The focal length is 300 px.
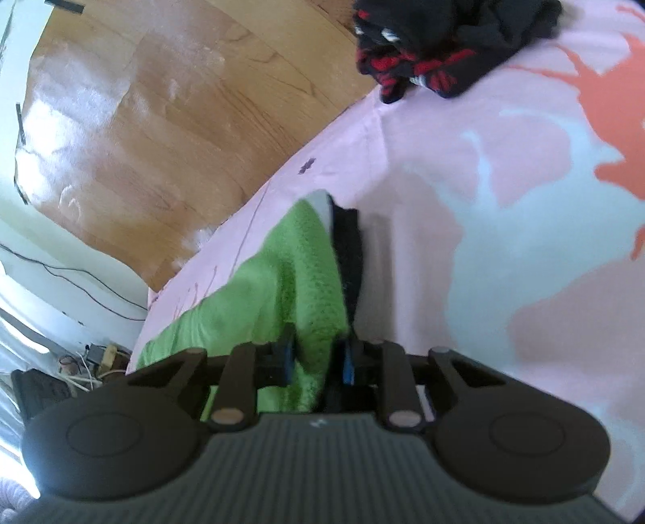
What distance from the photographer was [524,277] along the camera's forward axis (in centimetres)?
9.0

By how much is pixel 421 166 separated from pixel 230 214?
0.400 m

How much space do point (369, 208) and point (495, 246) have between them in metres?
0.098

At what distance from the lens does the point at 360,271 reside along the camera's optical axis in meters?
0.161

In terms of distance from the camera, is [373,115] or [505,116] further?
[373,115]

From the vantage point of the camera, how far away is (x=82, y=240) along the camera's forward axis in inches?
22.19

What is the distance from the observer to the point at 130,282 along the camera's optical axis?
2.507 feet

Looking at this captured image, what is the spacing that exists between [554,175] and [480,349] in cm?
7.8

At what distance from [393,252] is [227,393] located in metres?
0.111

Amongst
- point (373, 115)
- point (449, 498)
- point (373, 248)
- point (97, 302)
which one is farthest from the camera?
point (97, 302)

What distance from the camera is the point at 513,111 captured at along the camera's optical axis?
0.126 metres

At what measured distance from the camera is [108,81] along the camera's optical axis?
1.015ft

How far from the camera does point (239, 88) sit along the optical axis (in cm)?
33.8

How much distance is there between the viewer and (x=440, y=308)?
0.113 m

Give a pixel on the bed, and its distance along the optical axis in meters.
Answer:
(504, 262), 0.099 meters

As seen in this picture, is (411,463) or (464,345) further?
(464,345)

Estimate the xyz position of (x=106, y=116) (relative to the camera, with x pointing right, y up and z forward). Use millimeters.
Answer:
(-364, 255, 353)

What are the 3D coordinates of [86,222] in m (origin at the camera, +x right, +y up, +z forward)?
(-0.550, 0.108, 0.528)

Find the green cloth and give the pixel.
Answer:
(290, 274)
